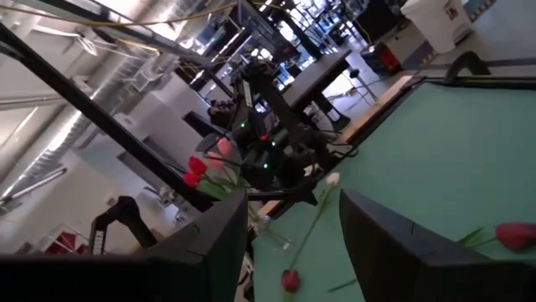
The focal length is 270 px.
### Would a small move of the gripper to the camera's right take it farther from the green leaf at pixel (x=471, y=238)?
no

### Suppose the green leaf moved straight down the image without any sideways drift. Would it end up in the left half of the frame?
no

